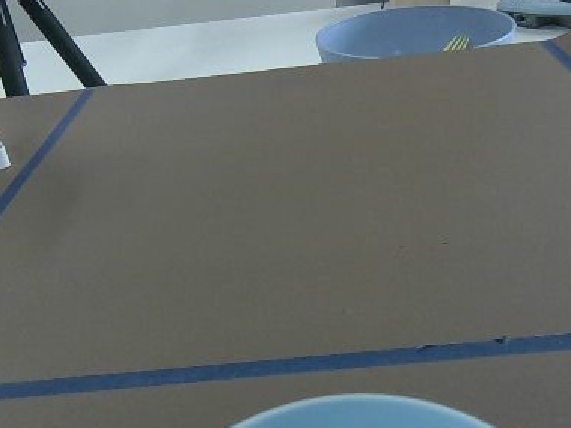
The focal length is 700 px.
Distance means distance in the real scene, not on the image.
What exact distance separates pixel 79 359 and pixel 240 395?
78mm

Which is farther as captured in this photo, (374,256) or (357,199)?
(357,199)

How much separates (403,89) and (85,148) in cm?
24.1

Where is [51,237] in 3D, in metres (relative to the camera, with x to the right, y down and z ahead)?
(-0.131, 0.013, 0.399)

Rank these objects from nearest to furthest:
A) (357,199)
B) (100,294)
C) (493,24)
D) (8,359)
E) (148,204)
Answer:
(8,359)
(100,294)
(357,199)
(148,204)
(493,24)

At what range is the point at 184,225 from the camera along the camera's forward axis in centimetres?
39.3

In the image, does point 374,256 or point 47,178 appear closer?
point 374,256

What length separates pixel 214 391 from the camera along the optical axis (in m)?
0.269

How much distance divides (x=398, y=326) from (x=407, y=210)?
0.332ft

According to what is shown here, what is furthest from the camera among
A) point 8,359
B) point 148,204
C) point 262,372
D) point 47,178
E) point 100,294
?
point 47,178

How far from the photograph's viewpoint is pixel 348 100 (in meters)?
0.539

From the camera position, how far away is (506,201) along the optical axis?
37.3 centimetres

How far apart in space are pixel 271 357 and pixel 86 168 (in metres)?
0.253

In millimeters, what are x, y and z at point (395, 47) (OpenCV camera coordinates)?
(122, -183, 791)

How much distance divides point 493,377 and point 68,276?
8.50 inches

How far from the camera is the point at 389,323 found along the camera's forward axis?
293mm

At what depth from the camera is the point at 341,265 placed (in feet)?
1.104

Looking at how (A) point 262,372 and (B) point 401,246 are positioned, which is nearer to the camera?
(A) point 262,372

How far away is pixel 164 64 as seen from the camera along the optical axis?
1065 mm

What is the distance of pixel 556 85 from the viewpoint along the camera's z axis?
517 millimetres

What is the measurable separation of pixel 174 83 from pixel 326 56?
0.521 feet

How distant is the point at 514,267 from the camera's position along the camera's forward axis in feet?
1.043

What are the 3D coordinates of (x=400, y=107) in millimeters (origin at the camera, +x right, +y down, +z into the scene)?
(83, -77, 514)
